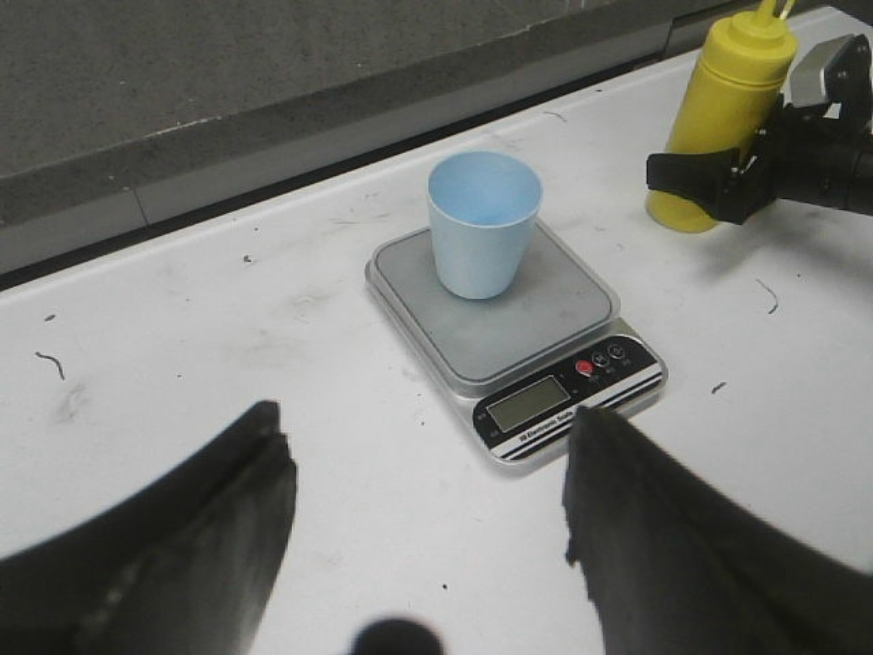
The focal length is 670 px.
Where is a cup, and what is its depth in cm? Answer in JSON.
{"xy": [483, 194], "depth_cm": 46.1}
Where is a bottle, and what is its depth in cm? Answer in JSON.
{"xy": [750, 48], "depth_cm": 45.9}
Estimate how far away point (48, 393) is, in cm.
45.4
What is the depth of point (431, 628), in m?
0.36
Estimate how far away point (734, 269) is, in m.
0.55
